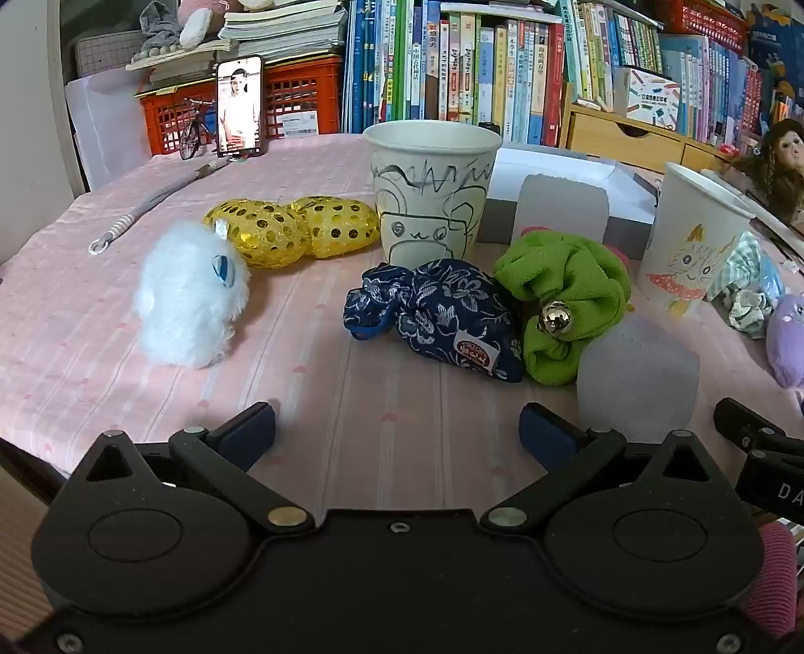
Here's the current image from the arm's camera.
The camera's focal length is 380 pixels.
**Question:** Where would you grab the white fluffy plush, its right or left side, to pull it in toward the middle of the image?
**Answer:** right

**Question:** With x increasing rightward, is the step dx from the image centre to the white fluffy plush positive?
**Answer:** no

